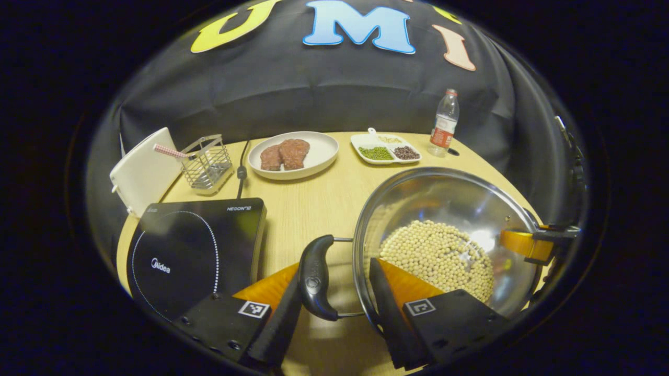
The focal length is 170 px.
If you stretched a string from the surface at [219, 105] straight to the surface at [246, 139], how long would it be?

Approx. 17.7 centimeters

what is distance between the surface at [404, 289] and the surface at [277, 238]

Approx. 18.2 centimeters

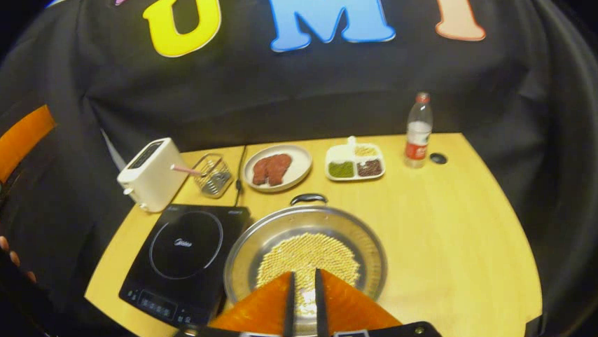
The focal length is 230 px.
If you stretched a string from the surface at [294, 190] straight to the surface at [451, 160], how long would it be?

Approx. 47.6 centimeters

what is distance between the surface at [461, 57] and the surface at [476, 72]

Approx. 7.6 centimeters

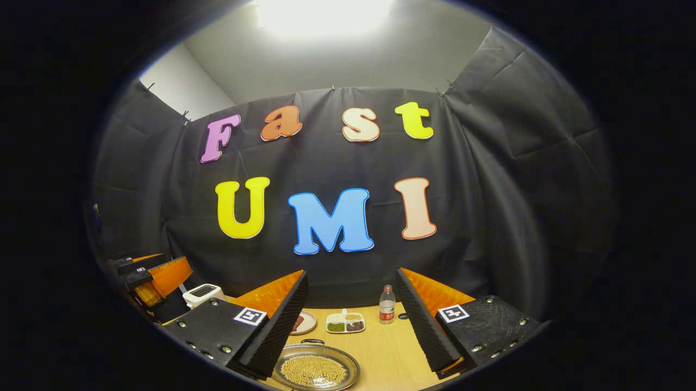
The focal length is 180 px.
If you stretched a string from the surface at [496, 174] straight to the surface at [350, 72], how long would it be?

Approx. 205.7 centimeters

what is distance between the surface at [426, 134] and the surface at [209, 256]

Approx. 134.9 centimeters

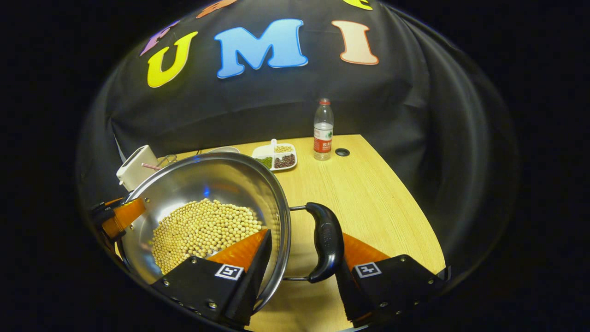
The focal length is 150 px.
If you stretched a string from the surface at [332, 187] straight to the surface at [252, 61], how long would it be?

Approx. 56.7 centimeters

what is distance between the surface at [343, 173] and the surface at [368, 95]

Approx. 39.3 centimeters

